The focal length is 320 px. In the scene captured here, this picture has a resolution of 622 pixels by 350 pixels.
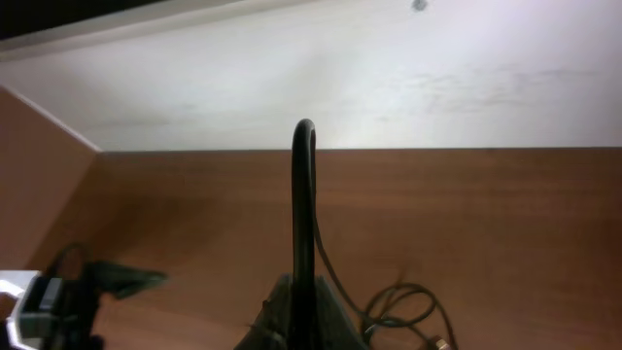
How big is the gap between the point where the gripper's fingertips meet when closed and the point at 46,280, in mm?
324

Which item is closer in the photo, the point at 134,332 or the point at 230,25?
the point at 230,25

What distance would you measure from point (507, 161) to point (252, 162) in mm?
585

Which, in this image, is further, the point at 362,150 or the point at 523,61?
the point at 362,150

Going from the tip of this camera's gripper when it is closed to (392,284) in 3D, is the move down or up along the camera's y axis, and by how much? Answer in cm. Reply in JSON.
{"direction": "down", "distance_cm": 16.4}

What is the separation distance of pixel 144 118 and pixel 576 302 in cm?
98.6

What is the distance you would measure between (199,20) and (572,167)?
731mm

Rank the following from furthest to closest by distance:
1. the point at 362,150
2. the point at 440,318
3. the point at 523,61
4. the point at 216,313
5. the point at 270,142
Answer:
the point at 270,142, the point at 362,150, the point at 216,313, the point at 440,318, the point at 523,61

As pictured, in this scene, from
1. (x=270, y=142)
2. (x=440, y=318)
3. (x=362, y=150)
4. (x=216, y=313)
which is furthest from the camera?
(x=270, y=142)

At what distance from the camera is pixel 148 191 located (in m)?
0.896

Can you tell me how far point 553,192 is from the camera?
0.572 metres

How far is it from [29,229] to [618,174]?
4.568 feet

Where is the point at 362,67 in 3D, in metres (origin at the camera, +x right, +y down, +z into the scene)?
(0.094, -0.187, 0.553)

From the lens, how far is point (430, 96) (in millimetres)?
576

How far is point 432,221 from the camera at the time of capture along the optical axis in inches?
23.99

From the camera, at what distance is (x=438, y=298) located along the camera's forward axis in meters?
0.533

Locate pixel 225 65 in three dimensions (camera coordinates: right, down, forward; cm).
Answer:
(-16.1, -21.3, 61.8)

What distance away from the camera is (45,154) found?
92.5 centimetres

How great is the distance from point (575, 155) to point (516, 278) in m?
0.280

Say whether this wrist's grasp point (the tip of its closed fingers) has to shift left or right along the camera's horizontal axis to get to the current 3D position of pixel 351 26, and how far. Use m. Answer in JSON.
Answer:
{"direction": "right", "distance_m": 0.067}

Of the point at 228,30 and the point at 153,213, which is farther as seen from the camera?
the point at 153,213

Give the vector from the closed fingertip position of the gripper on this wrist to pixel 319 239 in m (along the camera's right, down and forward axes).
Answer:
(0.023, 0.102, 0.564)

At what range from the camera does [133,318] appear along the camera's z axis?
68.8 centimetres

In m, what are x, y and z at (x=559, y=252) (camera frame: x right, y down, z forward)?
(0.417, 0.130, 0.518)

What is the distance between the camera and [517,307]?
1.618 feet

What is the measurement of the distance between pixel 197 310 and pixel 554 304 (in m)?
0.638

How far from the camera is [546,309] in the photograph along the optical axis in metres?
0.481
